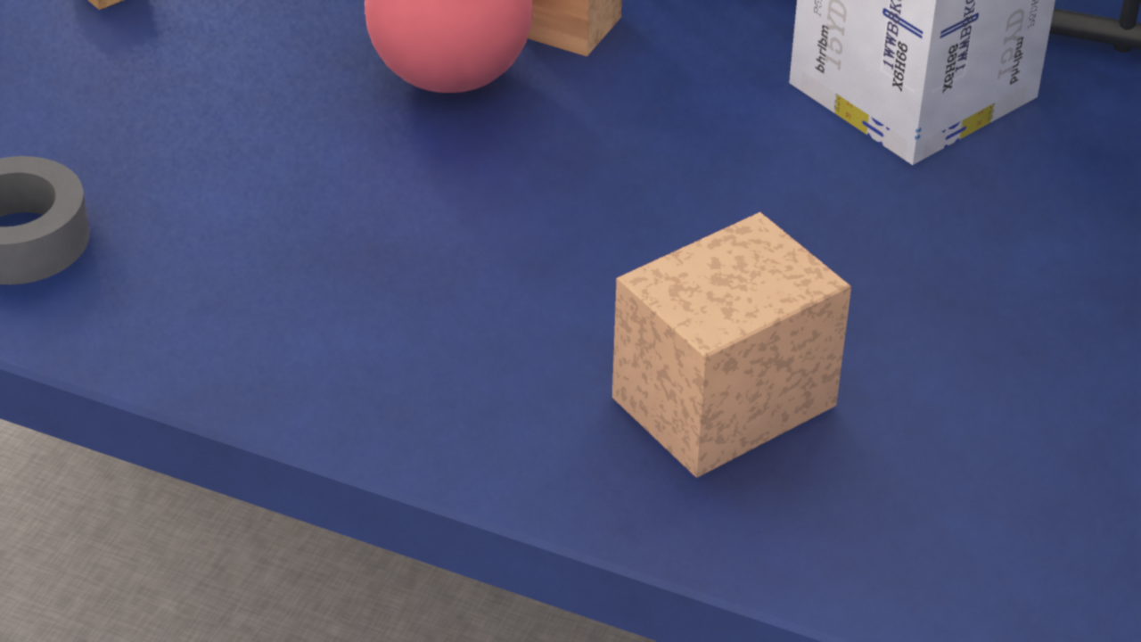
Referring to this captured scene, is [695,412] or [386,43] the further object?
[386,43]

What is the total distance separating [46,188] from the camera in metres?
0.86

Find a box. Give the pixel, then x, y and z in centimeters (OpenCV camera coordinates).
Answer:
(728, 342), at (5.1, 0.7, 73.9)

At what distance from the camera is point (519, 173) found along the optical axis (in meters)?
0.89

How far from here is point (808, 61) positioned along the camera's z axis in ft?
3.03

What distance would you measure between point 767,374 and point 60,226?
266mm

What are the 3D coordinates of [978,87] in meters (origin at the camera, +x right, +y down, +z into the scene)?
(0.159, -0.091, 0.902)

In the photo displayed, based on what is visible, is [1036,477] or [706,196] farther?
[706,196]

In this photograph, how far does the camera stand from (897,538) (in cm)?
75.3

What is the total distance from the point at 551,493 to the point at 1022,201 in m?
0.24

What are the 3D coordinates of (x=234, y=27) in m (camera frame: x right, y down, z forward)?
(-0.140, -0.123, 0.966)

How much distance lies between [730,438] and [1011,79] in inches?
9.15

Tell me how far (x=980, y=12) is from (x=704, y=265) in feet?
0.60

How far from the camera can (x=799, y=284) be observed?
0.76 meters

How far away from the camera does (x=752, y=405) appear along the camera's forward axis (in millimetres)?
767

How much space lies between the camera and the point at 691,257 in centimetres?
77.1

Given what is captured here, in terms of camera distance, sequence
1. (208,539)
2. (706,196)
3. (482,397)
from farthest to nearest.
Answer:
(208,539)
(706,196)
(482,397)

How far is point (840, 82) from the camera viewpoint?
3.000ft
